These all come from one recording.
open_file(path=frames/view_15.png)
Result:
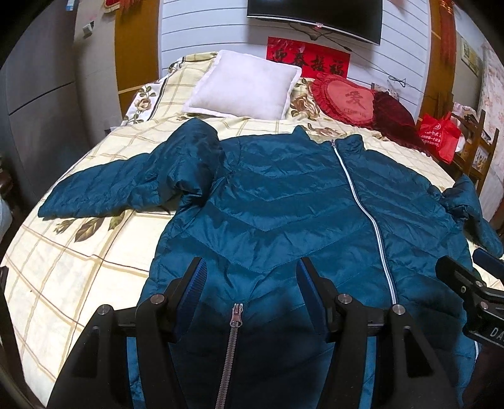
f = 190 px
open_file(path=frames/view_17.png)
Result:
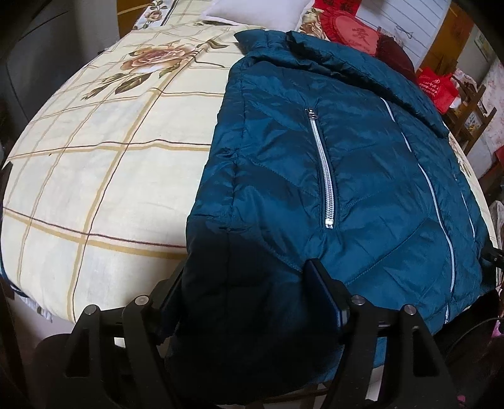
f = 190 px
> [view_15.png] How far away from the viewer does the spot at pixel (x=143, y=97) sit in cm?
66 centimeters
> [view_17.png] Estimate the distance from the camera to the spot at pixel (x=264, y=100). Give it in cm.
17 centimeters
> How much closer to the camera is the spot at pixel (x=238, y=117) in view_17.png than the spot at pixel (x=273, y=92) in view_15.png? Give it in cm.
50 centimeters
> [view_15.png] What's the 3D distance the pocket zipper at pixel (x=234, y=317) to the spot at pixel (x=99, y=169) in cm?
39 centimeters
